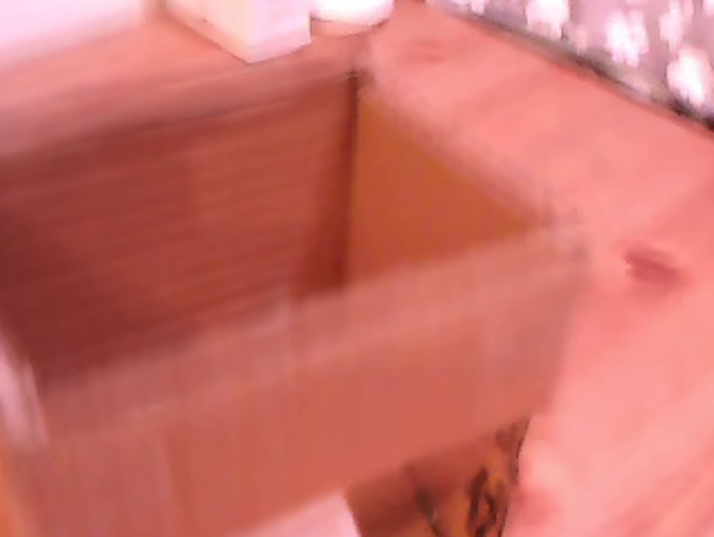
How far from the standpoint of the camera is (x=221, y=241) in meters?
0.328

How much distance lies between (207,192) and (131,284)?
0.038 meters

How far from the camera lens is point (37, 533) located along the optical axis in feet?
0.662

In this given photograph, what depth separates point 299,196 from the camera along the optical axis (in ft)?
1.092

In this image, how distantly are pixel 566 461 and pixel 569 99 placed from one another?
327 mm

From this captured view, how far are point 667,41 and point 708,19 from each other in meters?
0.031

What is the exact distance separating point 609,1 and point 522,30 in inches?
2.81

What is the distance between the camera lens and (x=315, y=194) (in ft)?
1.101

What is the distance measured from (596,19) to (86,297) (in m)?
0.516

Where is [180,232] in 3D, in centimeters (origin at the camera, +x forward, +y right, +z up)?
(31.6, -5.3, 1.0)

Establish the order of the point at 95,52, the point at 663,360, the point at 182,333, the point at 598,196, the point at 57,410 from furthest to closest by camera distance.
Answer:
the point at 95,52
the point at 598,196
the point at 663,360
the point at 182,333
the point at 57,410

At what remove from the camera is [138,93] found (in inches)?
25.24

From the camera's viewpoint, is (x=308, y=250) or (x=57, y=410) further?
(x=308, y=250)

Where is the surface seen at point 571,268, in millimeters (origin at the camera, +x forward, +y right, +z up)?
(245, 52, 0)

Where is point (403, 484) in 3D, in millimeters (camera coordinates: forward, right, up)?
(365, 17, -79)

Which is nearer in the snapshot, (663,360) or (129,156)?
(129,156)

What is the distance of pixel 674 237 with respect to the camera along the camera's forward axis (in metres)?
0.567

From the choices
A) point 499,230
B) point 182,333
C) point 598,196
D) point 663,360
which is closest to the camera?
point 499,230

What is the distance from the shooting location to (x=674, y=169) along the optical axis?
0.624 m

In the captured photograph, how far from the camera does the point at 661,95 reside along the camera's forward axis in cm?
71.0

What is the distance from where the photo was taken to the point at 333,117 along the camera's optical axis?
32.2 cm
